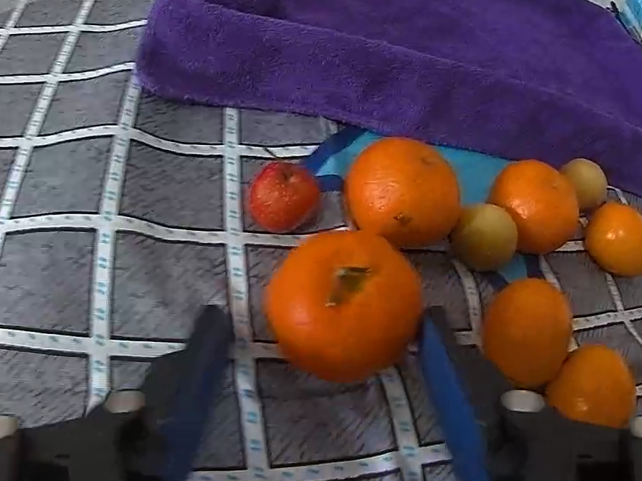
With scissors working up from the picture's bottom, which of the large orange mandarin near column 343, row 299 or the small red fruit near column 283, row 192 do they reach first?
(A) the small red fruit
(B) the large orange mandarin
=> B
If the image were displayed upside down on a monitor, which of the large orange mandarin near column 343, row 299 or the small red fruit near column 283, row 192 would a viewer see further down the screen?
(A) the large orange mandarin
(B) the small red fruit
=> B
